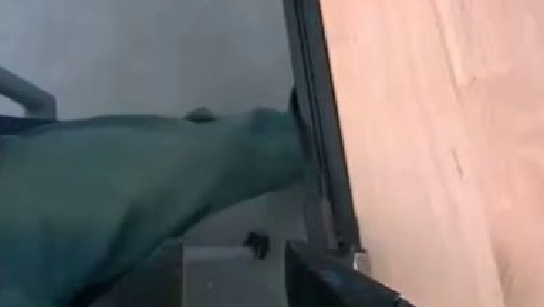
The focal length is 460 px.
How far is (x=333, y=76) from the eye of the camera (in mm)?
261

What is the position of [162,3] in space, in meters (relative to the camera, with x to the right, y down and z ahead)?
(-0.308, -0.420, 1.278)

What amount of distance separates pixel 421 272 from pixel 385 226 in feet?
0.086

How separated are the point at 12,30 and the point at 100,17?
1.146 feet

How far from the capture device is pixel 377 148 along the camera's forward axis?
9.71 inches

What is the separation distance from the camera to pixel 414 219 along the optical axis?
23.5 centimetres

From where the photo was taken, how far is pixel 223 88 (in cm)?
116.8

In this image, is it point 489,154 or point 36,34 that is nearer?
point 489,154

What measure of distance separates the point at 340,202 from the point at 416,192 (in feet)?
0.119

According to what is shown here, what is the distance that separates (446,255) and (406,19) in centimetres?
12.2

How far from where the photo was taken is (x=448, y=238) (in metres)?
0.229

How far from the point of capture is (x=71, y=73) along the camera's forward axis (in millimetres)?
1308

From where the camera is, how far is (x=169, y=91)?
1.207 metres

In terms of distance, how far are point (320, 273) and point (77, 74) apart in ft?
4.494

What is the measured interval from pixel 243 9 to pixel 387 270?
3.533ft

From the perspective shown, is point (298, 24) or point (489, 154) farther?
point (298, 24)

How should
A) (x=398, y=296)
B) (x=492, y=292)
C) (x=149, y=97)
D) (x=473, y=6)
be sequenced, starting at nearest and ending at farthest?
(x=398, y=296) → (x=492, y=292) → (x=473, y=6) → (x=149, y=97)

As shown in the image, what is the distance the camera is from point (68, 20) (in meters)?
1.356

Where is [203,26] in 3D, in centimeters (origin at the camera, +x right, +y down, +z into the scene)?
(-18.4, -33.7, 122.8)

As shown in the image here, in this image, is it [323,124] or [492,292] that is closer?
[492,292]

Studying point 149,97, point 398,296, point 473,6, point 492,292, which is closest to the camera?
point 398,296

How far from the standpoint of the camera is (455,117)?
0.241 m

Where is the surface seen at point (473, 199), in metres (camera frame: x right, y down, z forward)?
(0.092, 0.022, 0.231)
